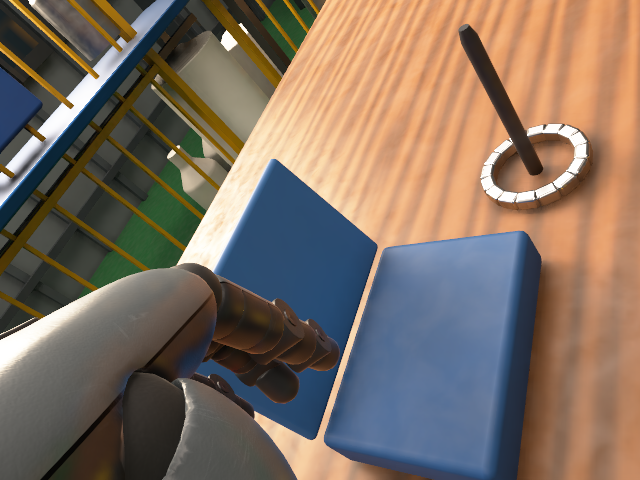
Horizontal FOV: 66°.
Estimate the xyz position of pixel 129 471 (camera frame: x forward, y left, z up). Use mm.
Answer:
(74, 29, -35)

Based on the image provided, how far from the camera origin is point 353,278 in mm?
510

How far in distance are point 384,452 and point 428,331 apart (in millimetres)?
110

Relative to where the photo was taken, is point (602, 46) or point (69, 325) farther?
point (602, 46)

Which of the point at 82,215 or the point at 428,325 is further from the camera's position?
the point at 82,215

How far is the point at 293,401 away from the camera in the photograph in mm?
432

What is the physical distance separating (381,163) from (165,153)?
4.01 metres

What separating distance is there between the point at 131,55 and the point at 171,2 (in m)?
0.38

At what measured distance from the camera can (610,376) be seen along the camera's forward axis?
0.37m

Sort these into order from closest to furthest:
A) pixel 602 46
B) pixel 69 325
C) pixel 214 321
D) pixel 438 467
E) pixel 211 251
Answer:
pixel 69 325, pixel 214 321, pixel 438 467, pixel 602 46, pixel 211 251

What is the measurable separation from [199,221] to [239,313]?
3148 mm

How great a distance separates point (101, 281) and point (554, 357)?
368.7cm

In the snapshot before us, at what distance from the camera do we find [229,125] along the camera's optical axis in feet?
8.62

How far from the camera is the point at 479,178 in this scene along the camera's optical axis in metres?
0.59

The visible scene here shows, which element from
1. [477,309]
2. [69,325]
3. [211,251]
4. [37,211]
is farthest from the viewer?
[37,211]

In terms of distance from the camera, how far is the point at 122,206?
13.281 feet

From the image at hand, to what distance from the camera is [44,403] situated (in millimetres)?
65

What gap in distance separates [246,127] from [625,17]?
222.0cm

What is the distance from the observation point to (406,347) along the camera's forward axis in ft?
1.45

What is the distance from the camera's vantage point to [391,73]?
897mm

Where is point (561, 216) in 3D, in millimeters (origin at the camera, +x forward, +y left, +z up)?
(488, -241, 23)

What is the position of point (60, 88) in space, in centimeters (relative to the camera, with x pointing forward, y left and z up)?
(378.1, 200.8, 117.2)

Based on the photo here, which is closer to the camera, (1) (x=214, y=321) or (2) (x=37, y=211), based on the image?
(1) (x=214, y=321)
